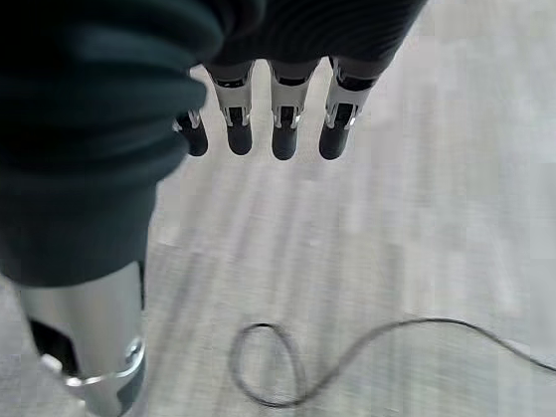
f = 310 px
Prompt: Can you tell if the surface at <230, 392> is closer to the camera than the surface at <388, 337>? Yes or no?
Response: Yes.

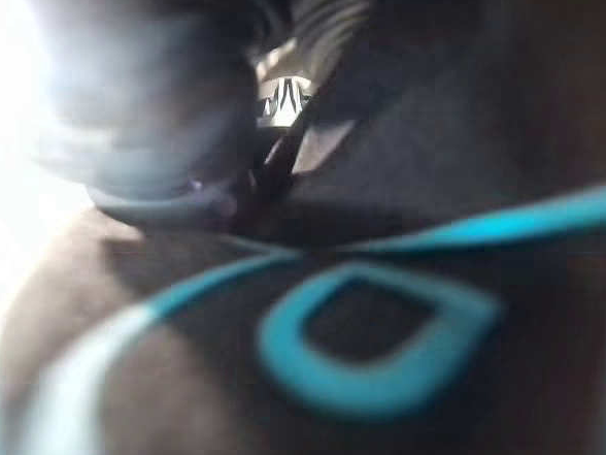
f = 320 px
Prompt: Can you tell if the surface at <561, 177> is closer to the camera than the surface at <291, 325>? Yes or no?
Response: No.

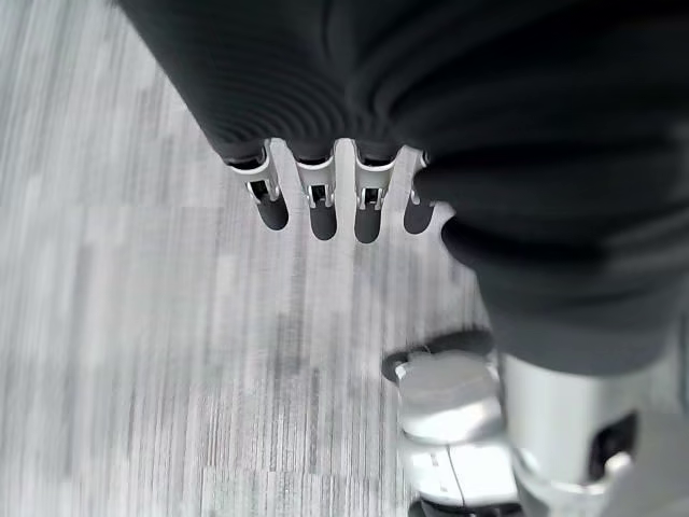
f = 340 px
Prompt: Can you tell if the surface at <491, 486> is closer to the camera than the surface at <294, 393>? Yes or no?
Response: Yes.

